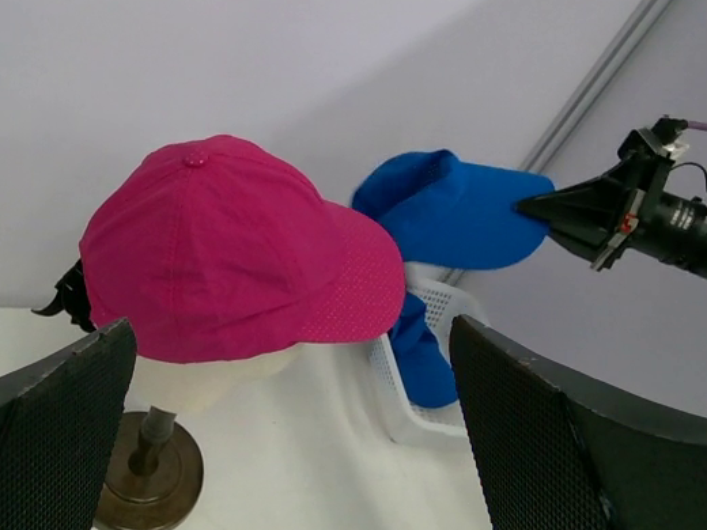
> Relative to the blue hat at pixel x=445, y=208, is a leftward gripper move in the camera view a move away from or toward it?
away from
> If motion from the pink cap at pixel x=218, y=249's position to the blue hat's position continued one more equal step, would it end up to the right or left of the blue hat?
right
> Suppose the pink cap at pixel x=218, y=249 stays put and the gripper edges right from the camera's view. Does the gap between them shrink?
no
